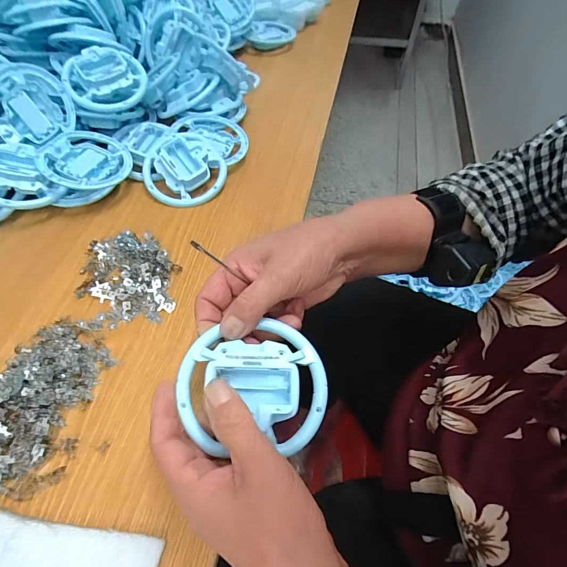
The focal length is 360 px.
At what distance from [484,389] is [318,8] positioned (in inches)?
33.56

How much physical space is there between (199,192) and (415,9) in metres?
2.375

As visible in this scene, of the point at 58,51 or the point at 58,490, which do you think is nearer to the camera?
the point at 58,490

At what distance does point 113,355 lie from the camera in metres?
0.318

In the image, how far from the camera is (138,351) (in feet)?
1.059

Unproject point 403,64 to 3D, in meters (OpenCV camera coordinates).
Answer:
(0.681, -1.241, 2.323)

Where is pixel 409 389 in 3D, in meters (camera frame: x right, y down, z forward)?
(0.130, 0.113, 0.375)

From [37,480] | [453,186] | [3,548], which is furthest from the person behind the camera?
[453,186]

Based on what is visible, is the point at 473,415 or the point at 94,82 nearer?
the point at 473,415

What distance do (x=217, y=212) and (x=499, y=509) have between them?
0.402m

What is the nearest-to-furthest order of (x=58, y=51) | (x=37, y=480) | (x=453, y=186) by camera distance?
(x=37, y=480)
(x=453, y=186)
(x=58, y=51)

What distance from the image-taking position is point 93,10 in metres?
0.542

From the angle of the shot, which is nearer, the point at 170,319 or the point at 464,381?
the point at 464,381

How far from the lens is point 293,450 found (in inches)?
9.03

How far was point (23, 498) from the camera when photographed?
240 mm

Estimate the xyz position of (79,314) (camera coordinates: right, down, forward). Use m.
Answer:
(-0.208, 0.033, 0.352)

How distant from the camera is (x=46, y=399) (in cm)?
28.2

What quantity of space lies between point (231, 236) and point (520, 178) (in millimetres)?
286

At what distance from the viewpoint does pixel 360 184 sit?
1784 millimetres

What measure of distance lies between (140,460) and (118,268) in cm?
21.1

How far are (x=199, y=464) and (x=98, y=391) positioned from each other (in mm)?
142

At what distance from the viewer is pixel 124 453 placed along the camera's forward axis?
10.45 inches

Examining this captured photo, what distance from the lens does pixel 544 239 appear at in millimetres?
362
